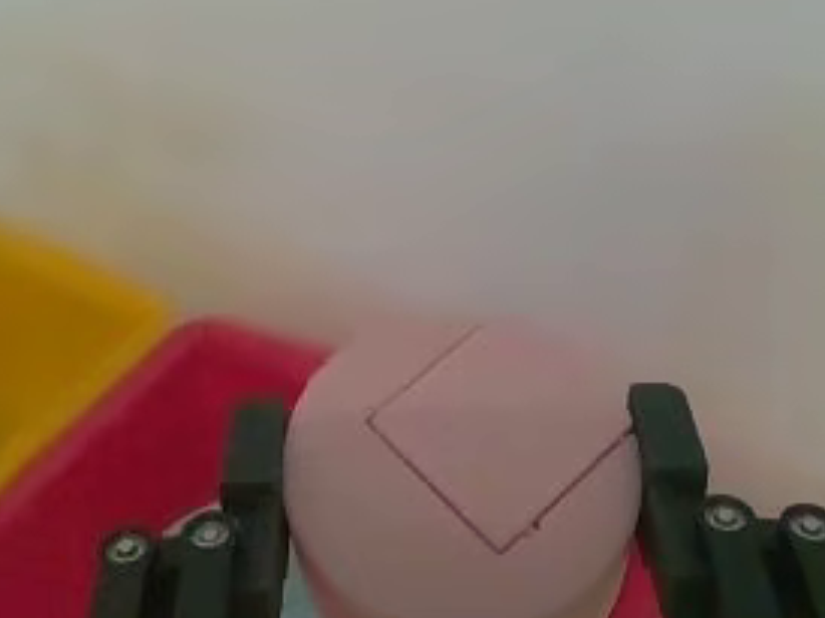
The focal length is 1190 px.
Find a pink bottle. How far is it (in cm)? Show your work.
Location: (459, 468)
Opposite edges: (291, 513), (636, 486)
Apparent size = √((636 - 291)² + (513 - 486)²) = 346 px
Actual size ≈ 4.6 cm
Distance = focal length · actual size / apparent size = 1190 · 4.6 / 346 = 15.8 cm
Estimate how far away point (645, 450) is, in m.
0.158
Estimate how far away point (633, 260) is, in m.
0.380
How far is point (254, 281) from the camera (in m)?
0.478
